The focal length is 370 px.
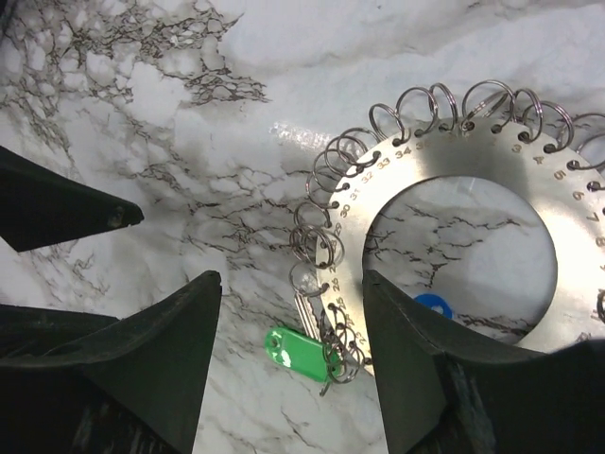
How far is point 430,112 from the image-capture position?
0.181 m

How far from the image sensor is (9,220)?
0.203 m

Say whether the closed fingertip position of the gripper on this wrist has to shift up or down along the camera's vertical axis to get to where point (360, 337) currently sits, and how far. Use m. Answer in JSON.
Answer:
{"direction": "down", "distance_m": 0.038}

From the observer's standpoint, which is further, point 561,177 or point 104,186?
point 104,186

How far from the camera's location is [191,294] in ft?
0.373

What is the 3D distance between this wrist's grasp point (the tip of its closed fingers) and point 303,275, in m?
0.071

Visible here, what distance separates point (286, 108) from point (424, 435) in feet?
0.612

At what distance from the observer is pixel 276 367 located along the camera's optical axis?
232 millimetres

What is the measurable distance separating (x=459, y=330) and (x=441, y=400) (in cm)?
2.6

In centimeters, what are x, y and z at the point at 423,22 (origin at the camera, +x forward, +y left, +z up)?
(18.0, -5.8, 10.1)

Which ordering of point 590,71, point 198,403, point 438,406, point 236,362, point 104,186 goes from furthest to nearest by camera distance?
point 104,186, point 236,362, point 590,71, point 198,403, point 438,406

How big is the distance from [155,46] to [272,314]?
20.7cm

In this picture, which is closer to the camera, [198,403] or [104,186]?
[198,403]

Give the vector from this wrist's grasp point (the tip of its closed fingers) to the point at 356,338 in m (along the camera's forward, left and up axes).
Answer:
(0.048, -0.034, -0.038)

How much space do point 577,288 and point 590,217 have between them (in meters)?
0.030

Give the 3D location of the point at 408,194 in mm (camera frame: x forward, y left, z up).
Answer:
(188, -53, 18)

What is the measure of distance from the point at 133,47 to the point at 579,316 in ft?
1.058

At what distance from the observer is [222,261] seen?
0.812 ft

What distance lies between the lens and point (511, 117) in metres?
0.164

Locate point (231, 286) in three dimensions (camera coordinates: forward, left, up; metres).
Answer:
(0.245, 0.049, -0.038)

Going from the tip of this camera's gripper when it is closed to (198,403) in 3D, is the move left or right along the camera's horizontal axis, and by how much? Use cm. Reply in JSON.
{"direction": "left", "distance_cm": 2.7}

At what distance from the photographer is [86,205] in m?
0.209

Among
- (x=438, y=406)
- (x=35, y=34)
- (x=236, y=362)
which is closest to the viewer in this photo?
(x=438, y=406)

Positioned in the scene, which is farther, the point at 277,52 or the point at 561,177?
the point at 277,52

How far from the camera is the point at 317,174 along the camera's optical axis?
0.694ft

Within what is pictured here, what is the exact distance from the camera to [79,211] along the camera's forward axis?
0.210m

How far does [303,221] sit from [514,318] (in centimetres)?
11.7
